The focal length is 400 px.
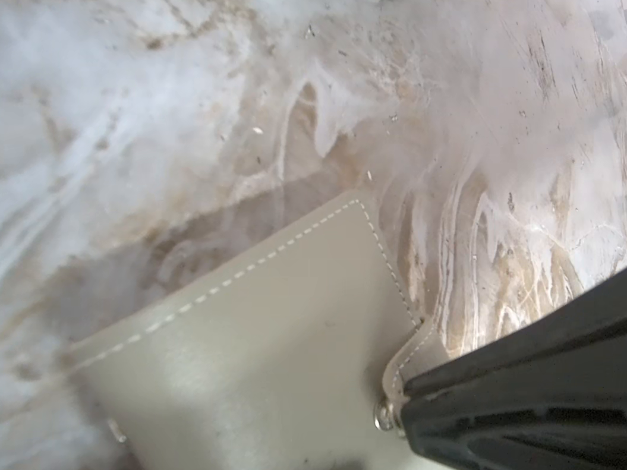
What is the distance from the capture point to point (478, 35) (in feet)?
0.674

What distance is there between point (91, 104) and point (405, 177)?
0.095m

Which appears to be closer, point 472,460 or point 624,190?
point 472,460

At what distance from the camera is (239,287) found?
83 mm

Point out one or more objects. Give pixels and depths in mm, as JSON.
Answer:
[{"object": "metal snap stud", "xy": [383, 422], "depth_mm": 96}, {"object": "closing strap", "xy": [404, 357], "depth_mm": 103}, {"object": "bench", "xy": [123, 71], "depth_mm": 101}, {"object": "card holder", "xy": [258, 360], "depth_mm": 82}]

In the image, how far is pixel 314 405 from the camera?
3.41 inches

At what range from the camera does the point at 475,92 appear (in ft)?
0.629

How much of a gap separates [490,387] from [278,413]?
44 mm

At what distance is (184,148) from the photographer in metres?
0.104

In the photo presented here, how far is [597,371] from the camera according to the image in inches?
2.35

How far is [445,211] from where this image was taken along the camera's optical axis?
15.8 cm

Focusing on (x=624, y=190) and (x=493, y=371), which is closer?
(x=493, y=371)

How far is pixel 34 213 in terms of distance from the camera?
8.5 centimetres

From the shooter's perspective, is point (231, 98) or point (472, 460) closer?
point (472, 460)

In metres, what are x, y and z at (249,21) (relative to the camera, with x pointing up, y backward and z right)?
(0.054, -0.124, -0.016)

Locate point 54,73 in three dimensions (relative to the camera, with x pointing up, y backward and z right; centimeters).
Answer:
(2.9, -9.3, -4.9)

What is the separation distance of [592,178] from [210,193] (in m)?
0.284

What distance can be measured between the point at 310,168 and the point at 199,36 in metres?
0.040
